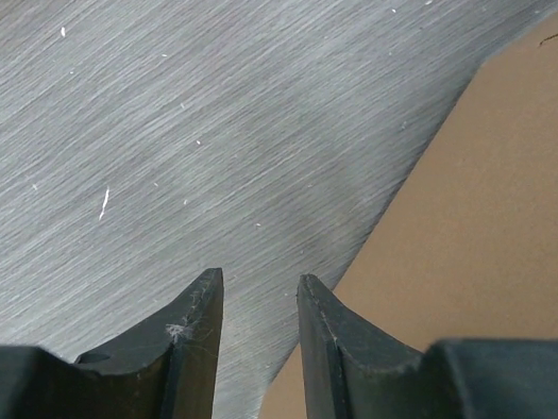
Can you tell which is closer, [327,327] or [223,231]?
[327,327]

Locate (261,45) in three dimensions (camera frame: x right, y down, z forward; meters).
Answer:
(-0.012, -0.109, 0.280)

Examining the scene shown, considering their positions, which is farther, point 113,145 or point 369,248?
point 113,145

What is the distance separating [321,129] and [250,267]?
10.7 cm

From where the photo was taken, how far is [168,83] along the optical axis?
0.287 meters

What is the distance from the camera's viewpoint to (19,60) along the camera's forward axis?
29.4 cm

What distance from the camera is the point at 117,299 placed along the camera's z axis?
0.304 m

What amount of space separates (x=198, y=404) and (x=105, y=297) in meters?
0.232

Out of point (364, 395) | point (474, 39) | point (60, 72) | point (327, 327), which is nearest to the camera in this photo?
point (364, 395)

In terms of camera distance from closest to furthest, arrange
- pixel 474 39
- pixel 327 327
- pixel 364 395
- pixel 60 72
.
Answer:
pixel 364 395 < pixel 327 327 < pixel 474 39 < pixel 60 72

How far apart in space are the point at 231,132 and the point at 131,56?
0.087 meters

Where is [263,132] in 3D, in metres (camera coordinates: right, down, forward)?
(-0.011, -0.052, 0.285)

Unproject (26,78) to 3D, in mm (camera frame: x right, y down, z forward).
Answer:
(-182, -95, 295)

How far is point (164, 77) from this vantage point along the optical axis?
28.7 cm

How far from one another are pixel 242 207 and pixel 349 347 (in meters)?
0.217

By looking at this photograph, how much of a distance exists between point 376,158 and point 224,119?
106mm

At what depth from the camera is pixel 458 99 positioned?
0.272 metres

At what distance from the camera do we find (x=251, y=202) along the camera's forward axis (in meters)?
0.290

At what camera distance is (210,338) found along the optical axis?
0.123 m

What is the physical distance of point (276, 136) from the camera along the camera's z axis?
0.933ft

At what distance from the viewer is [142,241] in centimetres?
29.9

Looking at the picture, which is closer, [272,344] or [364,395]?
[364,395]

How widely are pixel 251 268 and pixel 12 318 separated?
0.643 feet
